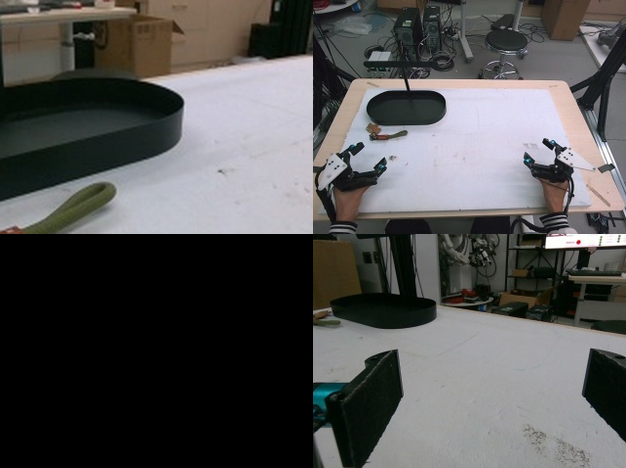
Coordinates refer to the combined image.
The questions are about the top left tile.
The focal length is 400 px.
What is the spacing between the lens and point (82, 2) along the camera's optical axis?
81.39 inches

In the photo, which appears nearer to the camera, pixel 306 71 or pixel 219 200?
pixel 219 200

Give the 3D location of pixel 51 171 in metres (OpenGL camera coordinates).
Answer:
(-0.070, -0.037, -0.258)

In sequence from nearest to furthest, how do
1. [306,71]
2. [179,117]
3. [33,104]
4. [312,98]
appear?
[179,117] < [33,104] < [312,98] < [306,71]

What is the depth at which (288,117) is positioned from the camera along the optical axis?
44.0cm

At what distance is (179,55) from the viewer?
2852 millimetres

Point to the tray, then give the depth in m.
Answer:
(137, 131), 0.297 m

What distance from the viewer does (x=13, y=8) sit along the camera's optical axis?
176.5 centimetres

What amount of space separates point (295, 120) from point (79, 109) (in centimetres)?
22.7

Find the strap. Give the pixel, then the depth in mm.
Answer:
(37, 229), 197 mm

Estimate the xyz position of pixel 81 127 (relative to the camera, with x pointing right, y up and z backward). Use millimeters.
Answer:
(-71, -10, -364)

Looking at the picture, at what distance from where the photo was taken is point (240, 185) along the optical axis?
0.915ft

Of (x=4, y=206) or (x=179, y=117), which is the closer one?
(x=4, y=206)

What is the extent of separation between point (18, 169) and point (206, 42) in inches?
111.25

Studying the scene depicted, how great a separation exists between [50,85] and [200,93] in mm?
210

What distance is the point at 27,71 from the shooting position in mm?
2069

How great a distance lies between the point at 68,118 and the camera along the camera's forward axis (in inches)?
15.08

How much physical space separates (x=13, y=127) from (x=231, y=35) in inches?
113.92

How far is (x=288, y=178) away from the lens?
29.4cm
